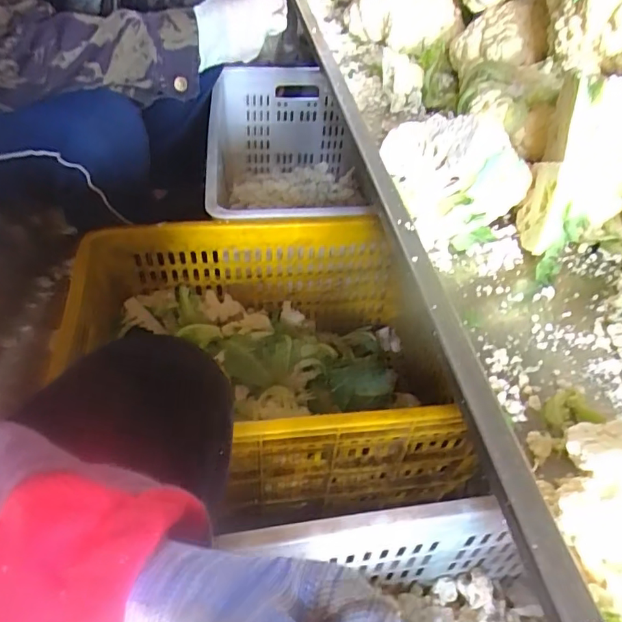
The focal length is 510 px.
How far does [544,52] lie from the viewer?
60.0 cm

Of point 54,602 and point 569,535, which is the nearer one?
point 54,602

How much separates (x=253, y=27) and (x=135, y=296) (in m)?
0.413

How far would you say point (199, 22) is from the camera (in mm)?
668

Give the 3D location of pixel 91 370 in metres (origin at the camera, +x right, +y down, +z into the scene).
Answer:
(-0.174, 0.047, 0.404)

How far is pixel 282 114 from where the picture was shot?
1.138m

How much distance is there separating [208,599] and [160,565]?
0.027 metres

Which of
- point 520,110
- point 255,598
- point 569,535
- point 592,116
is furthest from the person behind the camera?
point 520,110

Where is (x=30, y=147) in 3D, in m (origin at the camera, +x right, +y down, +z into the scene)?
(-0.342, -0.200, 0.623)

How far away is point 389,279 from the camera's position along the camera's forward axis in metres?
0.842

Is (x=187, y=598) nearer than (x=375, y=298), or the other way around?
(x=187, y=598)

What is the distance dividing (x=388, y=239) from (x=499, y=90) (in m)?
0.269

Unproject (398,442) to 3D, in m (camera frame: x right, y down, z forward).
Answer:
(0.098, 0.149, 0.578)

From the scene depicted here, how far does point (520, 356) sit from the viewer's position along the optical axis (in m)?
0.413

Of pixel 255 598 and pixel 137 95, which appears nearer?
pixel 255 598

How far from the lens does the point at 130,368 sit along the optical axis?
15.76 inches

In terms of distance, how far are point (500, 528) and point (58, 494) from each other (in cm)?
42.2

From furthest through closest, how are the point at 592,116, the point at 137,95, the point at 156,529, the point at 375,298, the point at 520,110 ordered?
the point at 375,298 > the point at 137,95 > the point at 520,110 > the point at 592,116 > the point at 156,529

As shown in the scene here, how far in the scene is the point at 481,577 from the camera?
1.800 feet

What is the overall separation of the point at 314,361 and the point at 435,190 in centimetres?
36.1

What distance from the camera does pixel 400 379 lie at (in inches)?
34.33

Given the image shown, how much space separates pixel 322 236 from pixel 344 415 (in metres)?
0.320

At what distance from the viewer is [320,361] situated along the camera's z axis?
0.790 meters
